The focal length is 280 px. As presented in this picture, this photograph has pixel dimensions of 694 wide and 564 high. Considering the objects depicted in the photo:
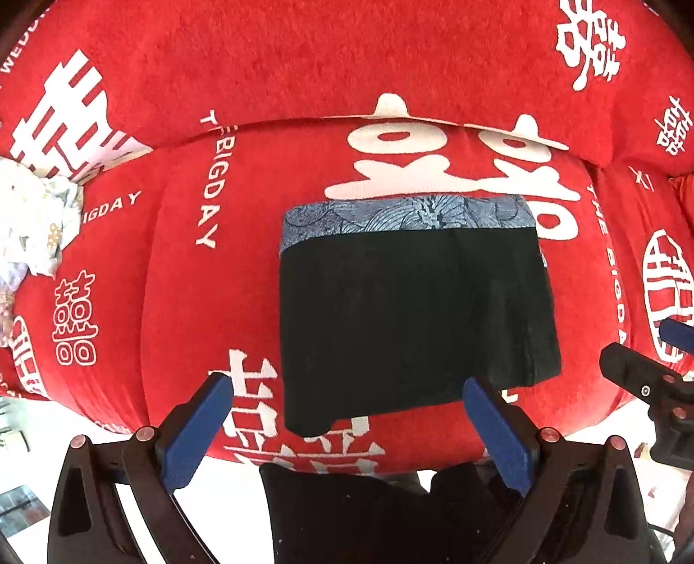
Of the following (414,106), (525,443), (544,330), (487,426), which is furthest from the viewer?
(414,106)

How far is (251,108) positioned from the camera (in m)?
0.307

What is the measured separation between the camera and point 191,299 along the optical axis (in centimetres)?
30.7

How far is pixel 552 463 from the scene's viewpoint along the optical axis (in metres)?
0.049

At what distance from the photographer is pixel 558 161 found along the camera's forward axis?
1.070 feet

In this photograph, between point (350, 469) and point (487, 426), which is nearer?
point (487, 426)

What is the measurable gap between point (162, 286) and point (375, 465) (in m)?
0.359

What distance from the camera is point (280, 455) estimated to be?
0.272m

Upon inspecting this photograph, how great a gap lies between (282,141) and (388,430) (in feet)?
1.309

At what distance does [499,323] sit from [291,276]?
0.192 m

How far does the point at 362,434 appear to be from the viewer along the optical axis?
0.876ft

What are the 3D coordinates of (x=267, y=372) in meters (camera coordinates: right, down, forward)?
(-0.086, 0.097, 0.277)

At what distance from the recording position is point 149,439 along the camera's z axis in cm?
6.0

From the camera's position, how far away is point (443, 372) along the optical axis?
216 millimetres

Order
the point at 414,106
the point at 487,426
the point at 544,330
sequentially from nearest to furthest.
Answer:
the point at 487,426, the point at 544,330, the point at 414,106

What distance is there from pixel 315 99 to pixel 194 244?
0.248 m

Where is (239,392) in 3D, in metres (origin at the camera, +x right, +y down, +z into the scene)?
(-0.121, 0.123, 0.275)

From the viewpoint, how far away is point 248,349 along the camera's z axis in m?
0.284

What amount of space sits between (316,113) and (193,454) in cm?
38.0

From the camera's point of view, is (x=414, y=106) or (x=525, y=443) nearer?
(x=525, y=443)

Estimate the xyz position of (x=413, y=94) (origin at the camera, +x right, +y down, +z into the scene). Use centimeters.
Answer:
(8.2, -23.4, 27.9)

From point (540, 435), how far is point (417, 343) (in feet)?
0.527

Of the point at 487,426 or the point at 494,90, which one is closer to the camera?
the point at 487,426
